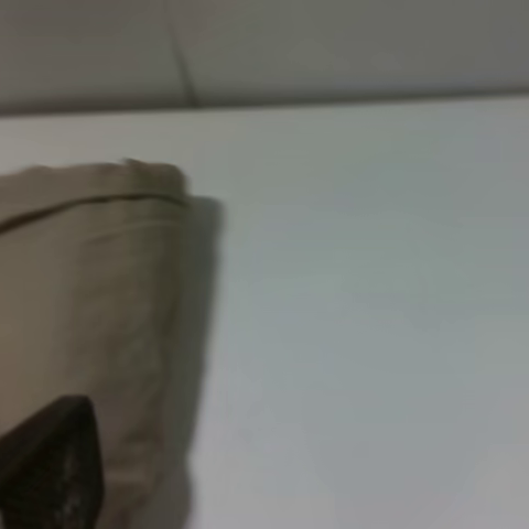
Input: The distance from the gripper fingertips to the jeans at (x=75, y=276) is what?
1: 11 cm
2: 19 cm
3: 34 cm
Output: 3: 34 cm
